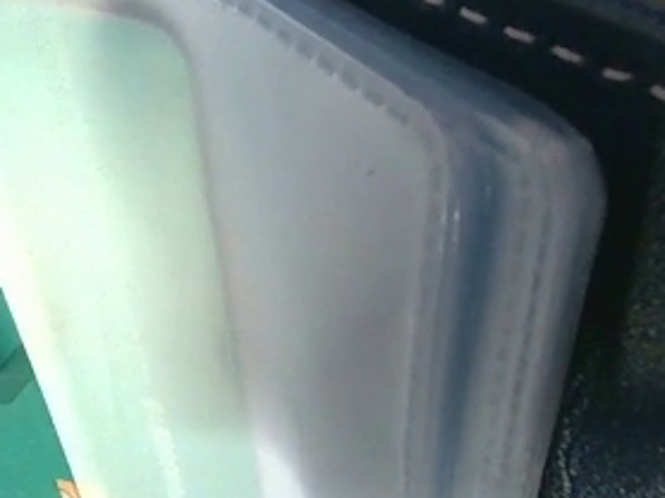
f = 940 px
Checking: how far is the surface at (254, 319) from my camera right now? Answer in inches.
3.2 in.
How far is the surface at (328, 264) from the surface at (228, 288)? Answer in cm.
1.5 cm.
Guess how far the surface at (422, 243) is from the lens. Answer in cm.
6.1 cm.
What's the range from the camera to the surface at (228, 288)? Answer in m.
0.082 m.
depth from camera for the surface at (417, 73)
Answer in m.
0.059 m.
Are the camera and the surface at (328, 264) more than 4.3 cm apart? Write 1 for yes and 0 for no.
1
